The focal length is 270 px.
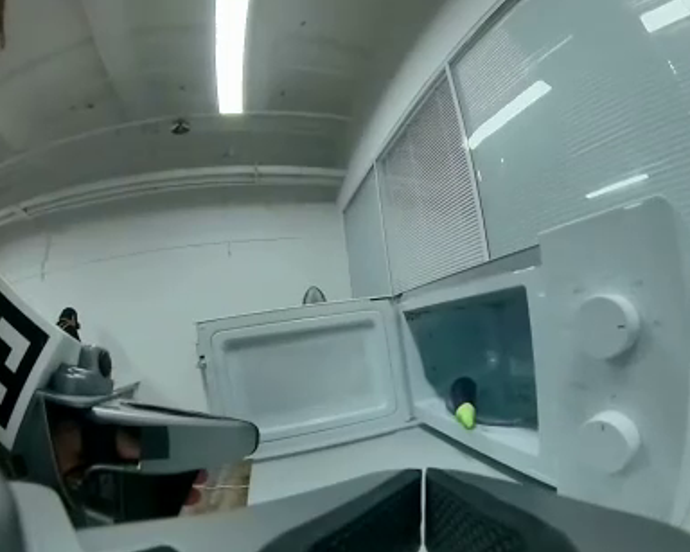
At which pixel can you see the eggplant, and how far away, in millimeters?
[462,407], 290 millimeters

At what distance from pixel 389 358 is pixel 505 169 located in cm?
100.2

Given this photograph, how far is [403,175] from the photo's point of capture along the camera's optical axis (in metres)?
1.89

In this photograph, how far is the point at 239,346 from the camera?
1.479 feet

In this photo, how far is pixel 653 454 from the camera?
67 millimetres

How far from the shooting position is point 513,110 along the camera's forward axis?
0.95 meters

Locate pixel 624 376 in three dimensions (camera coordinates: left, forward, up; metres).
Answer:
(-0.158, 0.095, -0.051)

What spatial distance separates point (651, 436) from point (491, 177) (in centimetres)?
124.4

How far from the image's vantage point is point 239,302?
9.921ft

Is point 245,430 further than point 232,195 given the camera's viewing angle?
No

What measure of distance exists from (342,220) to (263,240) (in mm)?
941

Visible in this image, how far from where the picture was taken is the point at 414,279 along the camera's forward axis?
1.79 m

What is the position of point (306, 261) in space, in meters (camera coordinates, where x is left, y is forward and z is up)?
(0.442, 3.238, 0.167)

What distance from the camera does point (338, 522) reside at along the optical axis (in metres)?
0.06

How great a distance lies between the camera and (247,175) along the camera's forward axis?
117.95 inches

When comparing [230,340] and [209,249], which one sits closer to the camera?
[230,340]

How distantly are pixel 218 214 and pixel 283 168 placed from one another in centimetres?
91.2

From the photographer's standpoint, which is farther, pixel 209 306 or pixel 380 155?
pixel 209 306
